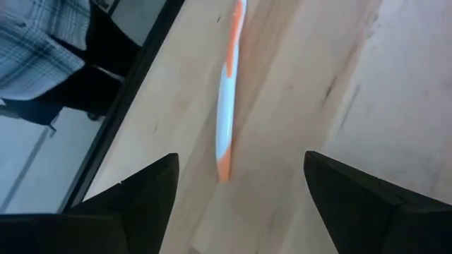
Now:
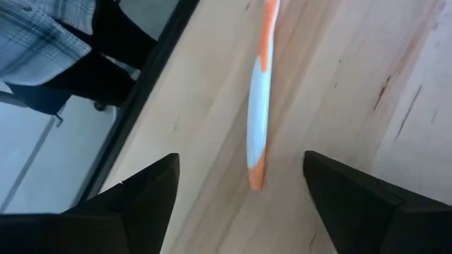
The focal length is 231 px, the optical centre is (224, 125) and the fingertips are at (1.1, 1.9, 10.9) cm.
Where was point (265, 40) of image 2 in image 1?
[231, 49]
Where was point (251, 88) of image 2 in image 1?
[219, 92]
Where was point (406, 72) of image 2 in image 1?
[348, 73]
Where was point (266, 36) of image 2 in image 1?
[232, 45]
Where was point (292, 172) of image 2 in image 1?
[255, 165]
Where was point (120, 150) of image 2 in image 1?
[106, 151]
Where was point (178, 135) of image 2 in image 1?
[158, 136]
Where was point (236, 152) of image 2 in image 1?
[207, 148]
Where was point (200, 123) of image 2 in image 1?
[177, 124]
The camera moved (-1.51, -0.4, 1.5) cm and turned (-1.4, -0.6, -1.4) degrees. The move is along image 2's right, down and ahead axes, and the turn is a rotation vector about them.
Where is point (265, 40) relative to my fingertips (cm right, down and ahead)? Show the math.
Match in image 1: (231, 49)
Lens distortion: small
Corrected for the turn = (231, 49) rotated by (1.4, 0.6, 1.4) degrees = (235, 43)
Disparity in x = 235 − 265 = -30 px
Pixels from centre = 235 − 224 = 11 px
Depth = (focal length × move right − pixels from centre × move ahead) ÷ disparity = (231 × (-1.51) − 11 × 1.5) ÷ (-30) = (-348.81 − 16.5) ÷ (-30) = -365.31 ÷ (-30) = 12.2 cm
Right of the camera = (x − centre x) × depth ÷ focal length = (265 − 224) × 12.2 ÷ 231 = 2.2 cm
Down from the camera = (y − centre y) × depth ÷ focal length = (40 − 125) × 12.2 ÷ 231 = -4.5 cm
Offset = (right, down, depth) − fingertips = (2.2, -4.5, 12.2) − (1.1, 1.9, 10.9) = (1.1, -6.4, 1.3) cm
If I closed now, would that point be between the fingertips? no
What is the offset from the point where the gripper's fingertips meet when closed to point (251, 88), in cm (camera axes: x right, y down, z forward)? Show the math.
Match in image 1: (219, 92)
Lens distortion: small
Corrected for the turn = (219, 92) rotated by (1.4, 0.6, 1.4) degrees = (222, 86)
Disparity in x = 222 − 251 = -29 px
Pixels from centre = 222 − 224 = -2 px
Depth = (focal length × move right − pixels from centre × move ahead) ÷ disparity = (231 × (-1.51) − (-2) × 1.5) ÷ (-29) = (-348.81 − (-3)) ÷ (-29) = -345.81 ÷ (-29) = 11.9 cm
Right of the camera = (x − centre x) × depth ÷ focal length = (251 − 224) × 11.9 ÷ 231 = 1.4 cm
Down from the camera = (y − centre y) × depth ÷ focal length = (88 − 125) × 11.9 ÷ 231 = -1.9 cm
Offset = (right, down, depth) − fingertips = (1.4, -1.9, 11.9) − (1.1, 1.9, 10.9) = (0.3, -3.8, 1.0) cm
If I closed now, would that point be between the fingertips? no
